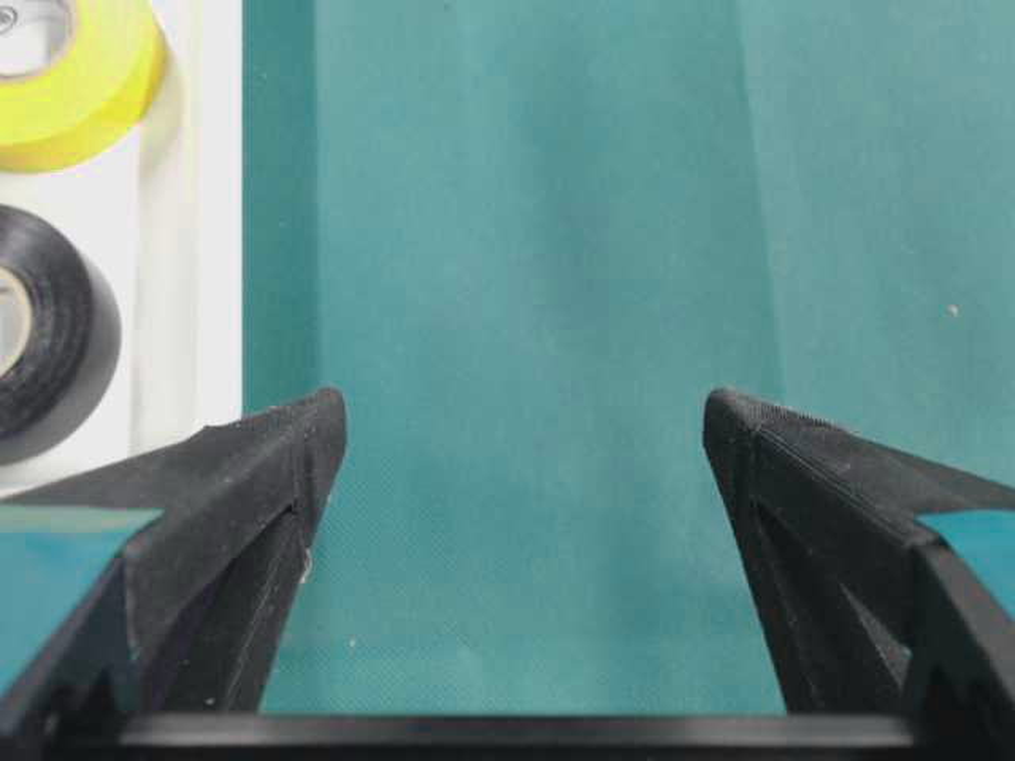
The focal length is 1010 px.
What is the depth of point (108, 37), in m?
0.29
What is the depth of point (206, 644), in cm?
13.0
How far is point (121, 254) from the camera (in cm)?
29.2
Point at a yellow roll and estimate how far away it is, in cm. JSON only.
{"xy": [65, 111], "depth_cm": 28.2}
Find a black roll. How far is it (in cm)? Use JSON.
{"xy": [57, 381], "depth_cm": 26.5}
